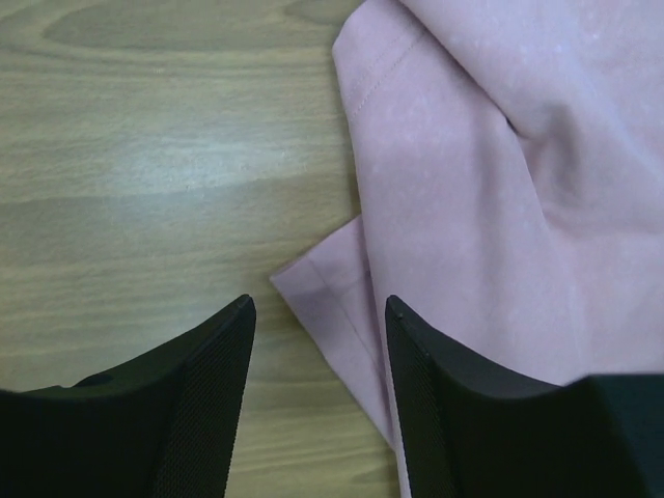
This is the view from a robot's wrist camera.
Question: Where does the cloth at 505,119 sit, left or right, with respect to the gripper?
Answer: right

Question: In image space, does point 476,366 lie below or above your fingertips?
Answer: below

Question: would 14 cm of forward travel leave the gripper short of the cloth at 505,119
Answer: no

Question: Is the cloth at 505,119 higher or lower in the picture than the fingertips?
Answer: higher

